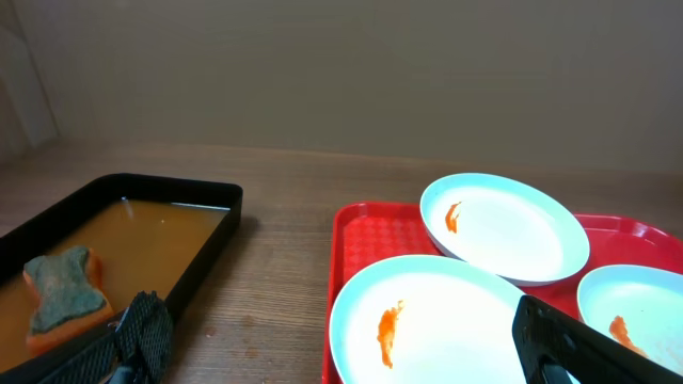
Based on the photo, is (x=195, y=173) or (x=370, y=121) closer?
(x=195, y=173)

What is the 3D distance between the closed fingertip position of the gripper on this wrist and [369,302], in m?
0.222

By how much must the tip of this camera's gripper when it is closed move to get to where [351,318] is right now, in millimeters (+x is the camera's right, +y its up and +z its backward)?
(9, -71, -194)

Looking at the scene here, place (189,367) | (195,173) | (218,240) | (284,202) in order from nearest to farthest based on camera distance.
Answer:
(189,367)
(218,240)
(284,202)
(195,173)

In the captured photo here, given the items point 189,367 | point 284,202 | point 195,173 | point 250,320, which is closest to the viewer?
point 189,367

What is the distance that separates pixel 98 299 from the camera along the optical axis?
0.269 metres

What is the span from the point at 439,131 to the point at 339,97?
0.180 m

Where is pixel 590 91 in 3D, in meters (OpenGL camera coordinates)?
(0.399, 0.163, -0.550)

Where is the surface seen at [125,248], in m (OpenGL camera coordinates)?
(-0.229, -0.058, -0.362)

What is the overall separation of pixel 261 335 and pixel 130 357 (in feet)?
0.722

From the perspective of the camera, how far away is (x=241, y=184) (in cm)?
50.5

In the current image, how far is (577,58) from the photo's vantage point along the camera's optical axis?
0.526m

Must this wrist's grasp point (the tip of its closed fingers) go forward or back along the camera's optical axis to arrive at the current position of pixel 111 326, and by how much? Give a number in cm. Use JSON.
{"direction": "back", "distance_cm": 2.1}

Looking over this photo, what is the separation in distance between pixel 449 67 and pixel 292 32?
250mm

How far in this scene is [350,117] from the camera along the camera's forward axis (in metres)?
0.593

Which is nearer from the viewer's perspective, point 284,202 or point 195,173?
point 284,202

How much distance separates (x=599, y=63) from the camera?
0.529 metres

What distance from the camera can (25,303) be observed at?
11.57 inches

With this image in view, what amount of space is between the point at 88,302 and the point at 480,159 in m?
0.586

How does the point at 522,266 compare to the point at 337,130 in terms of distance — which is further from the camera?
the point at 337,130

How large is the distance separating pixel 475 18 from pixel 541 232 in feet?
1.052

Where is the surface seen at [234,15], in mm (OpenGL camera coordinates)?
(-165, 270, -523)

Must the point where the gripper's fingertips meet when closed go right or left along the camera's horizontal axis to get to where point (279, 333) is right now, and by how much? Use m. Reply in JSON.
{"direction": "left", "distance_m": 0.052}

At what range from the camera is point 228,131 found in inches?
24.31

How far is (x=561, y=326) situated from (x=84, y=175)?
0.614m

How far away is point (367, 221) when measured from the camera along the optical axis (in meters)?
0.432

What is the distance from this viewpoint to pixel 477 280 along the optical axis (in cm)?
33.1
